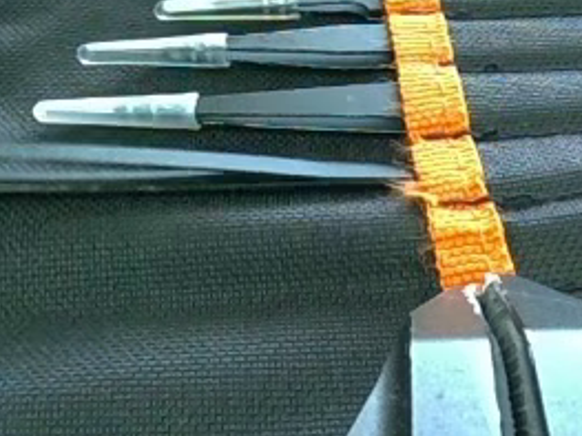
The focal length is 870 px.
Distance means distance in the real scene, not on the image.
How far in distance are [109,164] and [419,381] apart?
0.081 metres

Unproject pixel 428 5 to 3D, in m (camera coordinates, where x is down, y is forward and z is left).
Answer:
(-0.039, 0.161, -0.026)

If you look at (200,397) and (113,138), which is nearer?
(200,397)

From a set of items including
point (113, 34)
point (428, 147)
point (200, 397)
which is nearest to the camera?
point (200, 397)

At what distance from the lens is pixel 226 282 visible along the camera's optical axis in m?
0.127

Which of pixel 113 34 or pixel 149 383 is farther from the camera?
pixel 113 34

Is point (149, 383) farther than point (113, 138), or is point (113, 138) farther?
point (113, 138)

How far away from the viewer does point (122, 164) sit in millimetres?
141

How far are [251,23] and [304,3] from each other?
0.011m

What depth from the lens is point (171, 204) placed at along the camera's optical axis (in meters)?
0.137

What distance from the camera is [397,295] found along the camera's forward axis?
0.122 metres

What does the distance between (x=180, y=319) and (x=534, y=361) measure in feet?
0.205

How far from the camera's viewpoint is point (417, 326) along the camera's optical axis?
87mm

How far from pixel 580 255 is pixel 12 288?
81mm

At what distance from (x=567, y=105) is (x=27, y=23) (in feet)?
0.328

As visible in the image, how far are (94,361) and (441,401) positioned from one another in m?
0.064

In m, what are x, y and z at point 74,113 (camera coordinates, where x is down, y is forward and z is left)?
(-0.017, 0.151, 0.036)

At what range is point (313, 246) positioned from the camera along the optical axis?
12.7cm

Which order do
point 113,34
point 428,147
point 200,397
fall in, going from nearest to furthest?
point 200,397 < point 428,147 < point 113,34

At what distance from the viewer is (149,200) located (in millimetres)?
138

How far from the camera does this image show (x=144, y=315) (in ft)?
0.414

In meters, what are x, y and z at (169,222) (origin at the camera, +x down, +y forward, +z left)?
(0.001, 0.134, 0.018)

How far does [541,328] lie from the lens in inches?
3.16
